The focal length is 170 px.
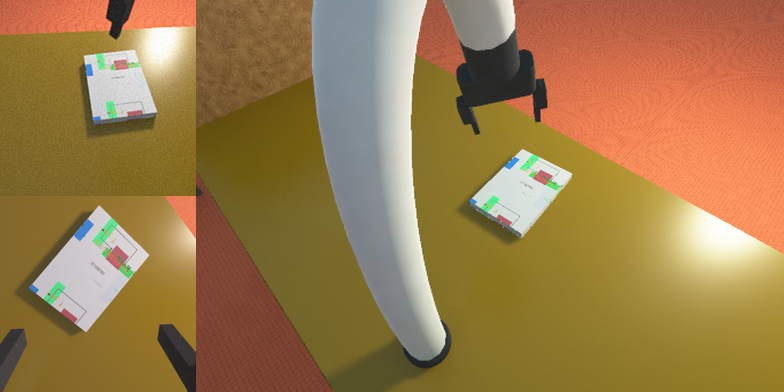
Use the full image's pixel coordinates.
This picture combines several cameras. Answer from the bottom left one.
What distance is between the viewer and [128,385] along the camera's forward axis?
45.1 cm

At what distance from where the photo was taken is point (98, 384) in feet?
1.421

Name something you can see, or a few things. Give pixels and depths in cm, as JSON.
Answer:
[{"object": "book", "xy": [90, 270], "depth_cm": 38.2}]

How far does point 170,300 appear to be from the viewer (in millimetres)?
456

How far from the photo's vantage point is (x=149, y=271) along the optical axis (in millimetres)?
436

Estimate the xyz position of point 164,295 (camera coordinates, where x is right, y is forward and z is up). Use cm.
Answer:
(17.4, 45.1, -0.4)

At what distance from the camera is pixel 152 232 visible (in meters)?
0.428

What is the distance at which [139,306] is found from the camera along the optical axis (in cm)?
43.8

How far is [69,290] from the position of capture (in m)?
0.376

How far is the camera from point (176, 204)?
1.206 metres
